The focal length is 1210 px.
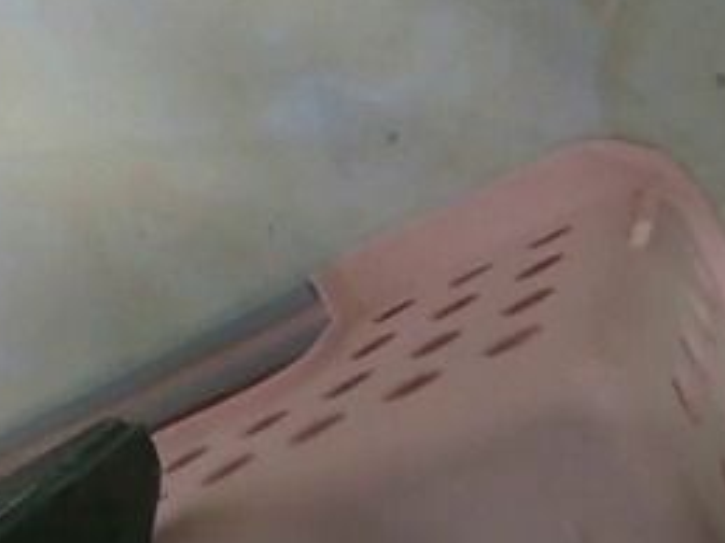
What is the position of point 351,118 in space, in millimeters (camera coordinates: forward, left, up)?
(214, 1, 27)

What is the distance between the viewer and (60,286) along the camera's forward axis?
238 millimetres

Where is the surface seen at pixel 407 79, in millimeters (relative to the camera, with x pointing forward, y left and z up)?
(209, -8, 33)

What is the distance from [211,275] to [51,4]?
0.056m

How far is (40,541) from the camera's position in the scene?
11.5 centimetres

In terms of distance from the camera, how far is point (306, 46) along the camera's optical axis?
21.3 cm

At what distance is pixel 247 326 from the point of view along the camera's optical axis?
0.226 m

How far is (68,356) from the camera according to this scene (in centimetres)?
24.2

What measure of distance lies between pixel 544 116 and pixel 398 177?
2.8 cm

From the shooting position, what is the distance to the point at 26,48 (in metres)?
0.228

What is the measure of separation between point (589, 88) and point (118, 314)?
99 millimetres

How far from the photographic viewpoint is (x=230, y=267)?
22.7cm

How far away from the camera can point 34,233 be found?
0.777 ft

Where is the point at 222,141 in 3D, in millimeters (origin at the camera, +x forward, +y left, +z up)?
(222, 24, 23)

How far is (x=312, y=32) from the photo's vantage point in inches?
8.35
